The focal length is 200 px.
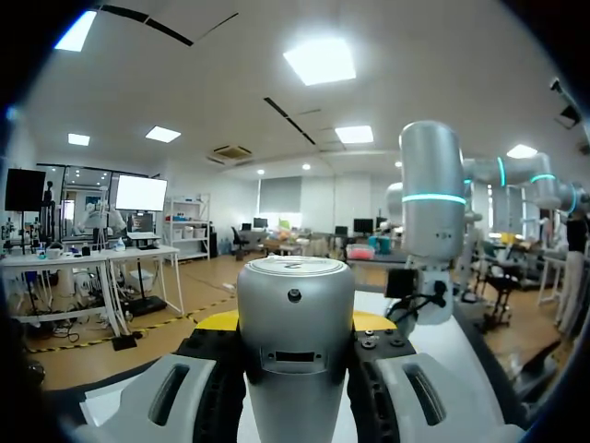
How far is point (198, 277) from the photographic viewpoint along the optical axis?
3.125m

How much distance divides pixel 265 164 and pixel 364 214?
2.886 metres

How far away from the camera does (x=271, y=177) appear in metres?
5.894

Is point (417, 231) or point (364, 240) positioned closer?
point (417, 231)

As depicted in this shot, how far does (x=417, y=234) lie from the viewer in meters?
0.214

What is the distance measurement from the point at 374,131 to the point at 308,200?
9.741 feet

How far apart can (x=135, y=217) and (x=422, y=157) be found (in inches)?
93.42

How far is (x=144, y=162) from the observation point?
3.779 metres

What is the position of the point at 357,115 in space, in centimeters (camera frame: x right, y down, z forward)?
(85.5, -167.4, 246.8)

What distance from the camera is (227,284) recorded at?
2.928 m

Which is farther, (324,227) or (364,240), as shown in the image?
(324,227)

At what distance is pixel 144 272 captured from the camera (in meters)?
2.137

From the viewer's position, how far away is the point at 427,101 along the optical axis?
1.721 m

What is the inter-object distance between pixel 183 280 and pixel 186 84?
9.810 feet

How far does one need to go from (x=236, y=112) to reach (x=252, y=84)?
71.2 cm

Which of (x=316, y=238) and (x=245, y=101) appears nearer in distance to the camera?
(x=245, y=101)

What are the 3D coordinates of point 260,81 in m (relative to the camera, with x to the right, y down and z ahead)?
(-0.451, -1.690, 1.751)

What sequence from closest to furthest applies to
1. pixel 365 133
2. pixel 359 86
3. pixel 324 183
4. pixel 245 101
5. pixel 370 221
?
1. pixel 359 86
2. pixel 245 101
3. pixel 365 133
4. pixel 370 221
5. pixel 324 183

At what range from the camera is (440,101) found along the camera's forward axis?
161.7 centimetres

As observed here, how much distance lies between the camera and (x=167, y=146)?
3212 mm

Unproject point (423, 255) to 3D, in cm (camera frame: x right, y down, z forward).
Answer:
(15.3, 3.3, 20.6)

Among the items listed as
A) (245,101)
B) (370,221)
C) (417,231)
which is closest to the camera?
(417,231)

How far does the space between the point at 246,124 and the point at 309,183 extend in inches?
117.31
